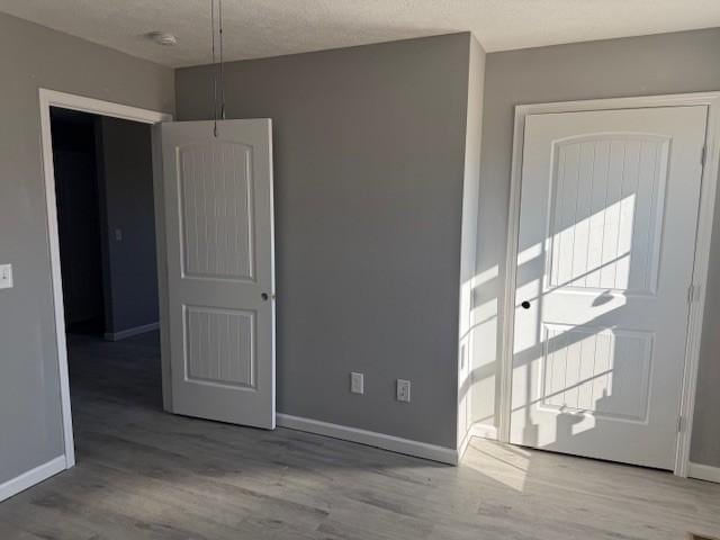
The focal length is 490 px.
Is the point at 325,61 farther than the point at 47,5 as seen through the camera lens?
Yes

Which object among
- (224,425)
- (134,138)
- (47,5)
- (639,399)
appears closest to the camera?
(47,5)

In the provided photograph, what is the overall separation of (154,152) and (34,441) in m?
1.84

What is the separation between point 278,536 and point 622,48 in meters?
2.95

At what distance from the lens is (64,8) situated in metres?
2.29

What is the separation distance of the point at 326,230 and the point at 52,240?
1476 mm

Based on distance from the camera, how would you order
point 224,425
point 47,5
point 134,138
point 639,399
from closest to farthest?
point 47,5, point 639,399, point 224,425, point 134,138

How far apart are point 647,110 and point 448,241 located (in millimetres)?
1229

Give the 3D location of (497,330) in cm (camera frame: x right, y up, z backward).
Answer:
(85, -37, -302)

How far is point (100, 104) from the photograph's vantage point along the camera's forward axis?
2.81m

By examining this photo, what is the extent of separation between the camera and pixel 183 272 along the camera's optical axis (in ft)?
10.6

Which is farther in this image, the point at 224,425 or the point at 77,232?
the point at 77,232

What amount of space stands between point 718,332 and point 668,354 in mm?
259

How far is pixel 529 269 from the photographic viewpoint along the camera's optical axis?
290cm

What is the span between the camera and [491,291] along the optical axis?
9.86ft

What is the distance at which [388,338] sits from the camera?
2.90 meters

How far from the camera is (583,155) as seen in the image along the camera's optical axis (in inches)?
107

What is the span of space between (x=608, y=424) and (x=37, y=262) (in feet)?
10.6

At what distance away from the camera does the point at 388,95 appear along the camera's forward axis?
274cm

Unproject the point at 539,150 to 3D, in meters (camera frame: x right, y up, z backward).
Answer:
(1.02, 0.68, -2.80)

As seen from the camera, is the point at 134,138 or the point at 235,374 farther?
the point at 134,138

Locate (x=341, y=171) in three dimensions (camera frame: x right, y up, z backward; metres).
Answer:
(-0.11, 0.58, -2.90)

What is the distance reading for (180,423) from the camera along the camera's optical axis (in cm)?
329
